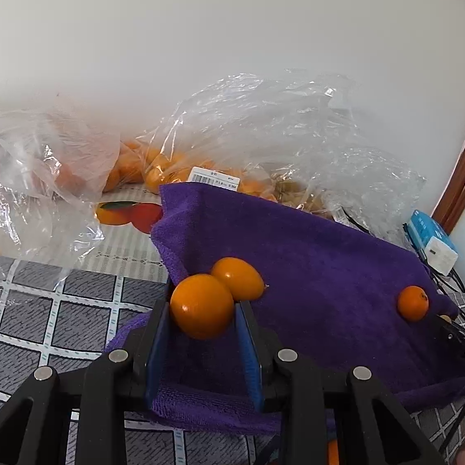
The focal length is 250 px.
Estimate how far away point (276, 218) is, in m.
0.256
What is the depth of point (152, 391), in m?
0.068
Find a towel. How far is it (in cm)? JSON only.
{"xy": [334, 281], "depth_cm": 23.3}
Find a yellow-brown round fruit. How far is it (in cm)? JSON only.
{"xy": [236, 274], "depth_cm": 17.6}
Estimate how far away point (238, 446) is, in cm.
10.9
